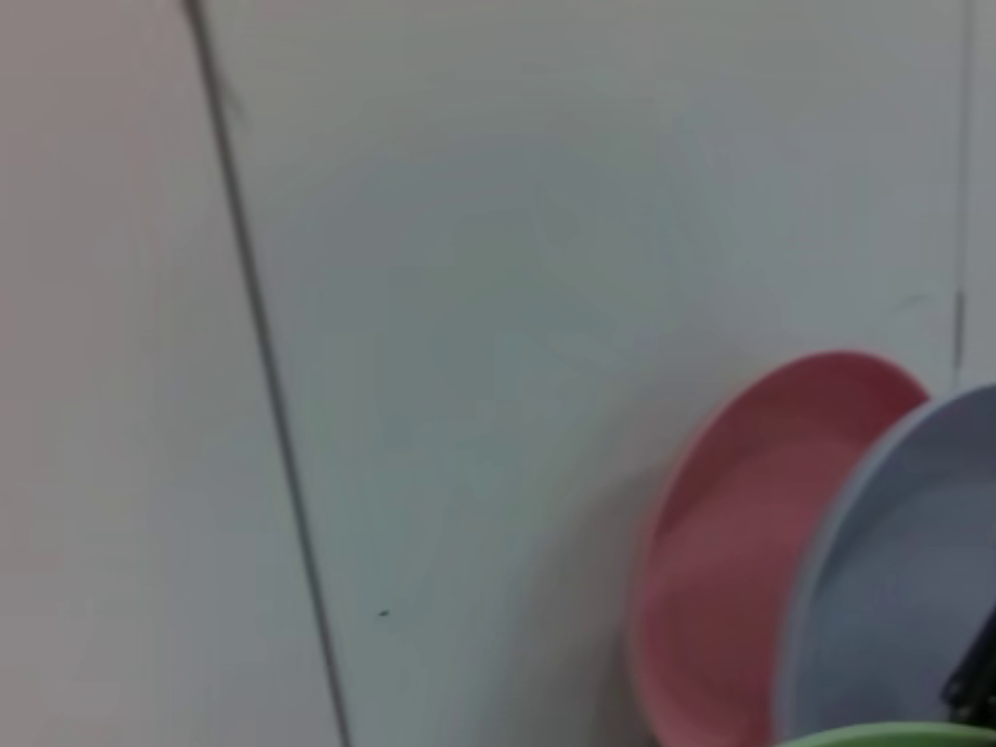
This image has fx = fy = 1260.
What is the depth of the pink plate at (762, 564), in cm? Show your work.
True span ≈ 17.7 cm
Edges: (659, 744), (836, 351)
Apparent span = sqrt((836 - 659)^2 + (744 - 351)^2) = 431 px
Depth = focal length * true span / apparent span = 1260 * 17.7 / 431 = 51.7 cm
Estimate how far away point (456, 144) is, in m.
0.448
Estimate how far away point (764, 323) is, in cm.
58.6
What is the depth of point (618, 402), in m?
0.536
